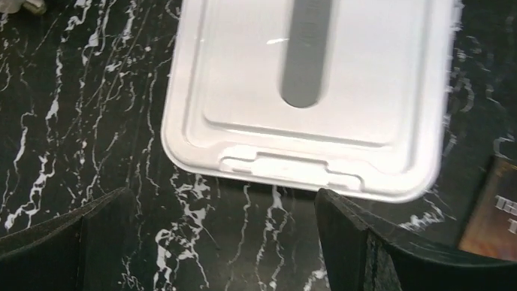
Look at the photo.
the lid @ (306,99) lateral displacement	6.0 centimetres to the right
the lid @ (306,99) range from camera	24.9 centimetres
